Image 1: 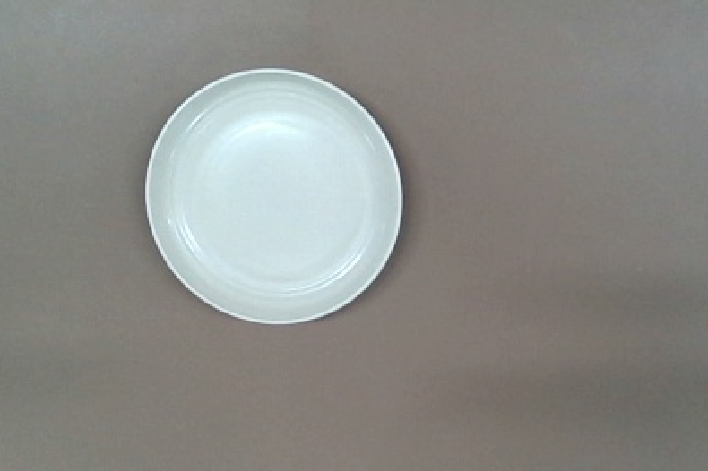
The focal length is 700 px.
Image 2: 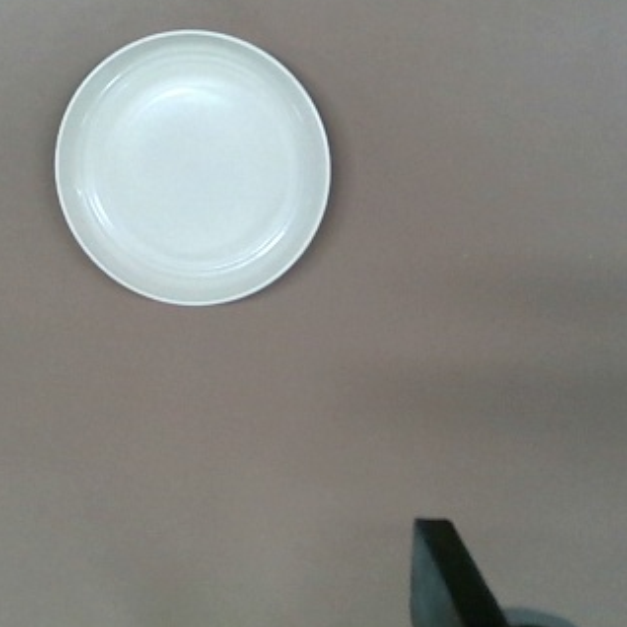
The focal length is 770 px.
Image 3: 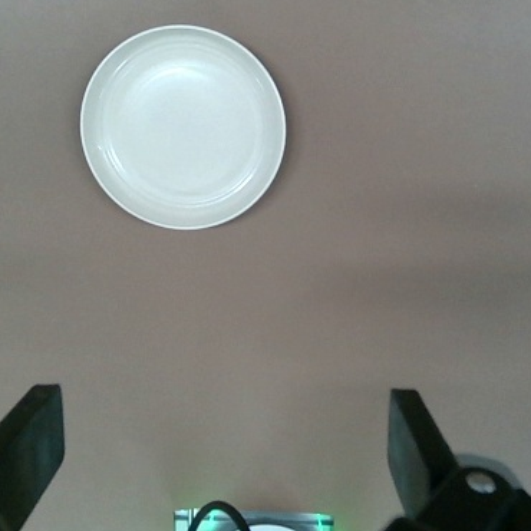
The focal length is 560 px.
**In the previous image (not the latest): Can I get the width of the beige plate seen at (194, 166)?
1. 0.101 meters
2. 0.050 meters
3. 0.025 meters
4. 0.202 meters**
4. 0.202 meters

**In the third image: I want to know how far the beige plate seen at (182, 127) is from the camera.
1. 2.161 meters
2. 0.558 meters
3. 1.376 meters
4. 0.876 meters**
2. 0.558 meters

